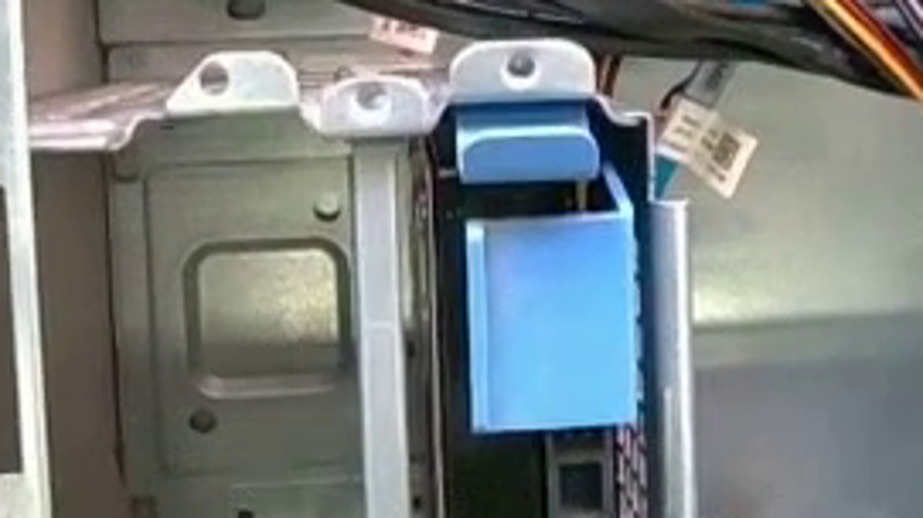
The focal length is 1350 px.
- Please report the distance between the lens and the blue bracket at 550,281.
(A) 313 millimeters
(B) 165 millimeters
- B
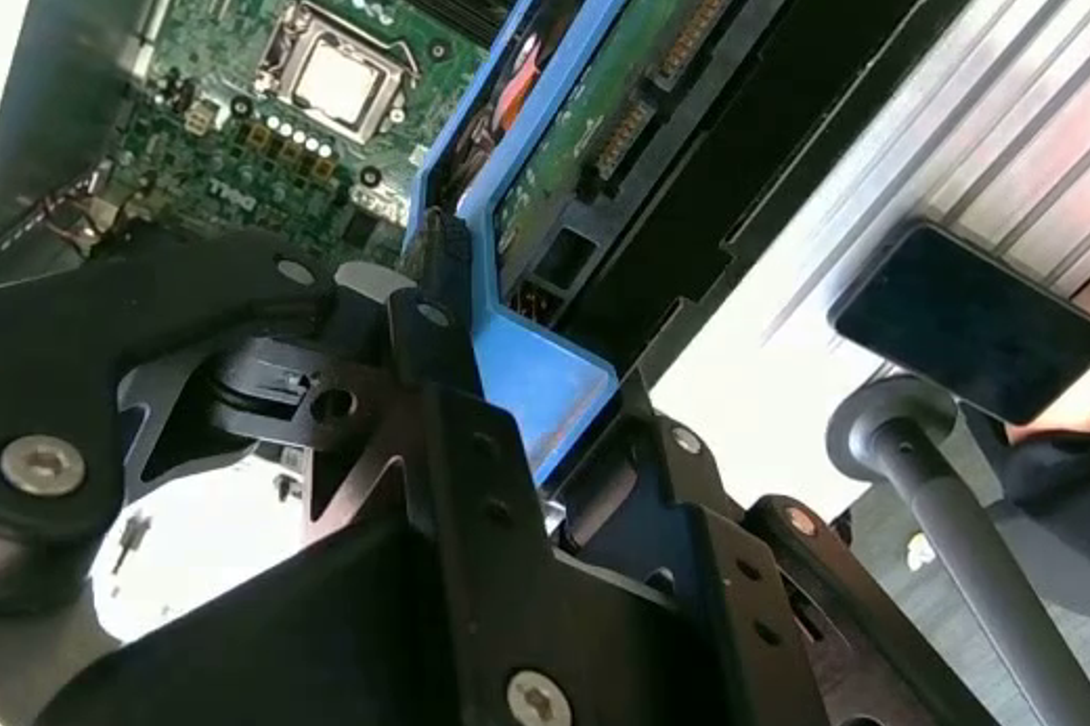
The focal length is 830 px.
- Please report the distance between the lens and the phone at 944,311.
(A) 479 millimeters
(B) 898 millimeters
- A
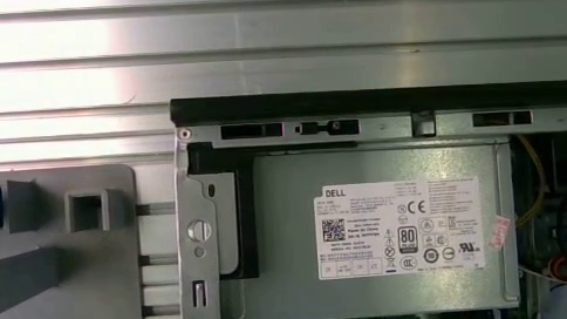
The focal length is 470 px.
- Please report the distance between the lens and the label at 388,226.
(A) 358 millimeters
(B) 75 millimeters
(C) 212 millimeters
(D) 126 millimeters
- C
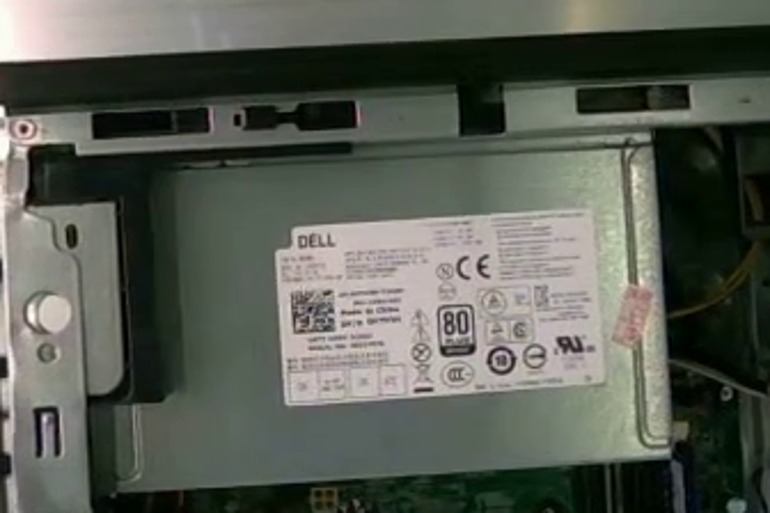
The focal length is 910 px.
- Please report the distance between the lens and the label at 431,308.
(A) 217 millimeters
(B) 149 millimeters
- A
